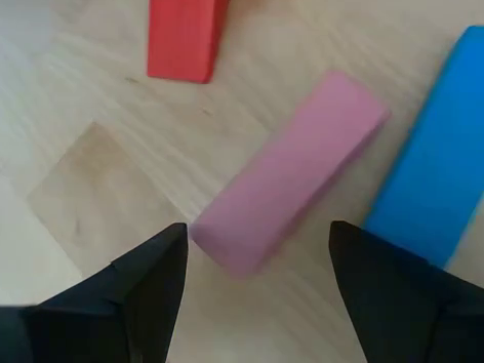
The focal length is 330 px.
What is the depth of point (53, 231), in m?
0.143
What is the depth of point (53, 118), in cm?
15.0
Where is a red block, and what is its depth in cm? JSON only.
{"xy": [187, 35], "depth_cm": 13.3}
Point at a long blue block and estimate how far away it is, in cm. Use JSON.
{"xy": [456, 148], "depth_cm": 10.0}
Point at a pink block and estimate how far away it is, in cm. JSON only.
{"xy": [291, 184], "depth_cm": 11.4}
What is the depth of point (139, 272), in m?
0.070
